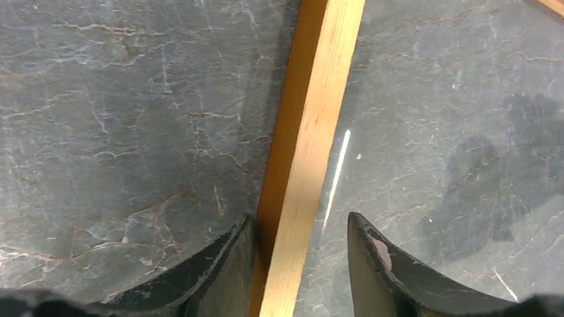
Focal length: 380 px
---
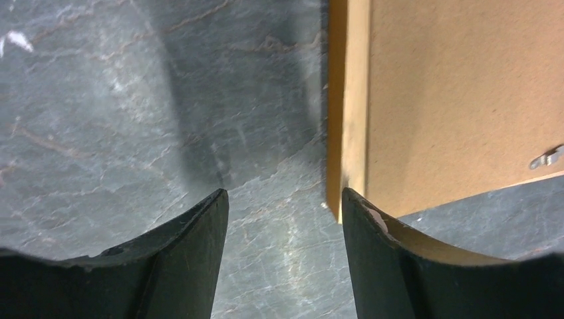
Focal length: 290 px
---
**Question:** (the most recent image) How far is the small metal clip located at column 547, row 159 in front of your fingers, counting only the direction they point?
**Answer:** Counting only the direction the gripper points, the small metal clip located at column 547, row 159 is ahead of the jaw tips by 2.7 centimeters.

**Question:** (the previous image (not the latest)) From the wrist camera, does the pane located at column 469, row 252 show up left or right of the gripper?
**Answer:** With the gripper as reference, the pane located at column 469, row 252 sits to the right.

